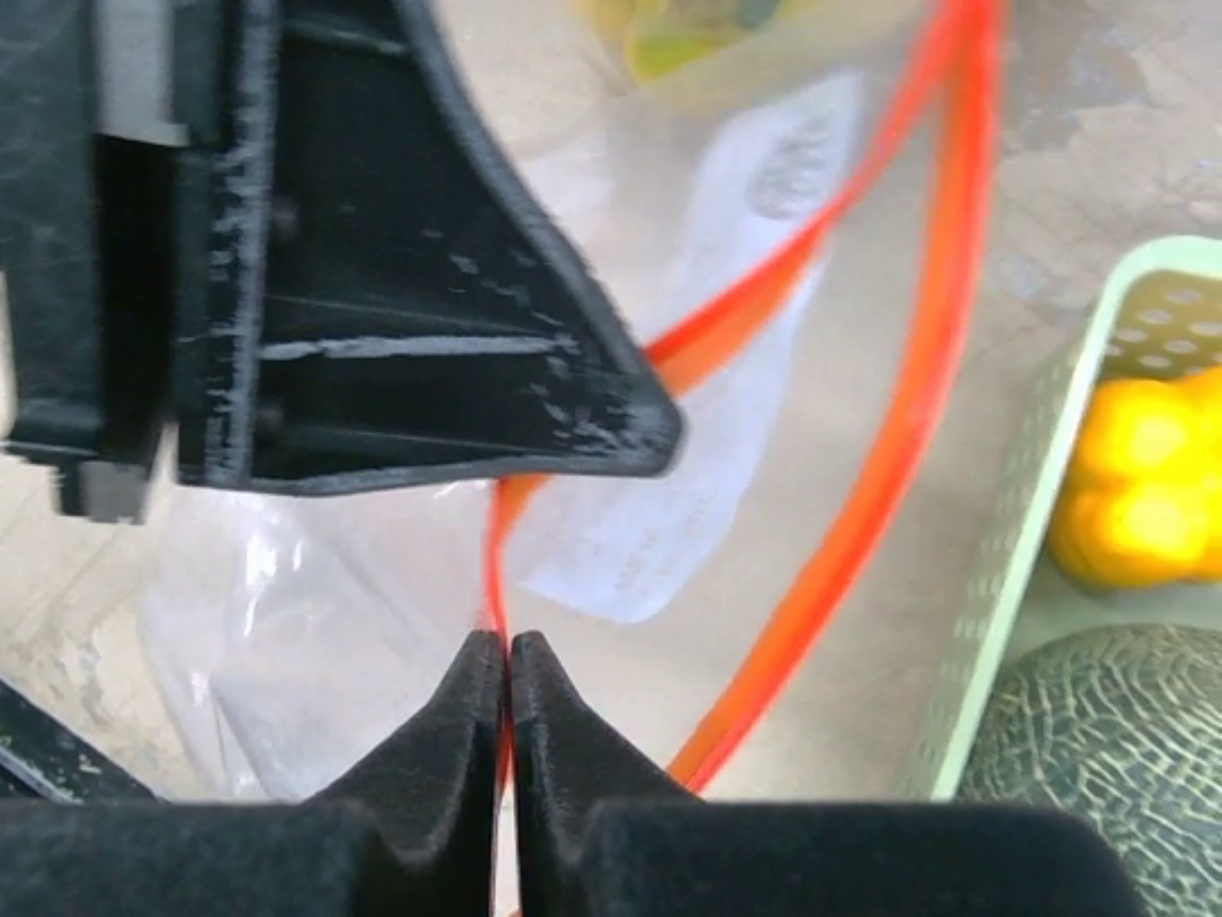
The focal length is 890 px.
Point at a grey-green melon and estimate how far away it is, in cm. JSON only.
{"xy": [1103, 723], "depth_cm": 22.5}
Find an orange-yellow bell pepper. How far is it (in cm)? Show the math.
Location: (1139, 508)
Opposite edges: (1134, 381), (1134, 587)
Size in pixels = 587 − 381 = 206 px
True size ≈ 5.9 cm
Distance from the camera = focal length × true size ÷ size in pixels = 890 × 5.9 ÷ 206 = 25.5 cm
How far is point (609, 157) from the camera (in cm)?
36.2
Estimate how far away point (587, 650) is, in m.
0.355
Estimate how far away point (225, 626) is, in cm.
39.1
